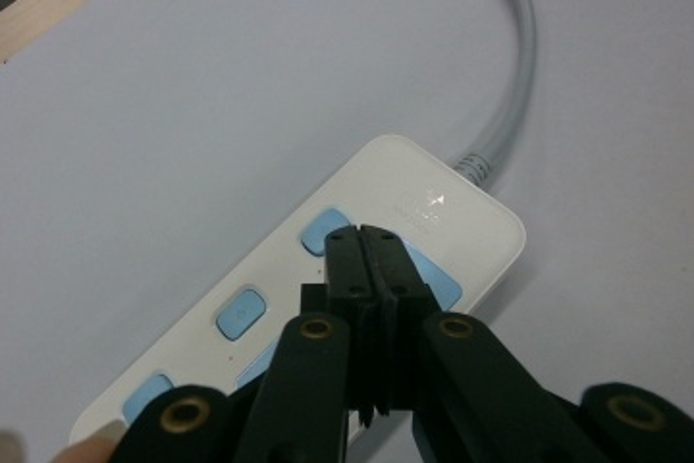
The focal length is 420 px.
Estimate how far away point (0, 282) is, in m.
0.21
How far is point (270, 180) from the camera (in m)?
0.21
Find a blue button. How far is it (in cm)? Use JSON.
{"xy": [245, 309], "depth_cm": 14.9}
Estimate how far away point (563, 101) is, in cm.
19.6
